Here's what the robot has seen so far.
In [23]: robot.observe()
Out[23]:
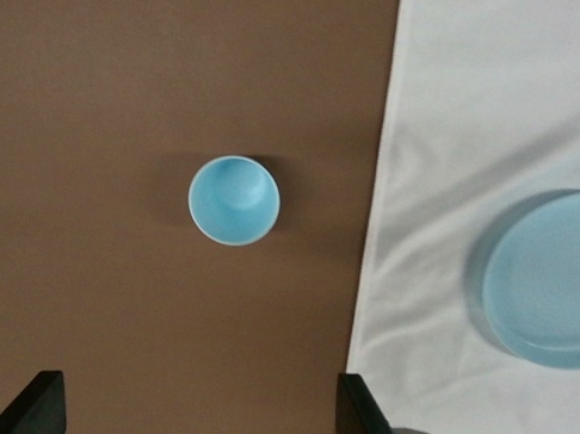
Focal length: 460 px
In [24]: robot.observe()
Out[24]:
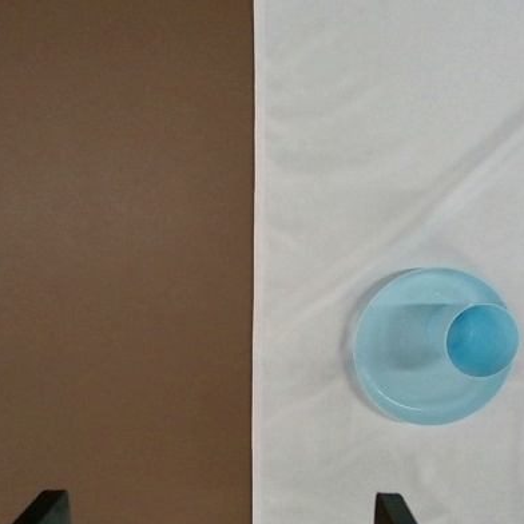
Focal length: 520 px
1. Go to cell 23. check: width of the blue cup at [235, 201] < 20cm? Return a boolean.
true
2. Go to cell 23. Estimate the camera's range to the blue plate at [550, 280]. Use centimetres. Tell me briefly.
Estimated at 46cm.
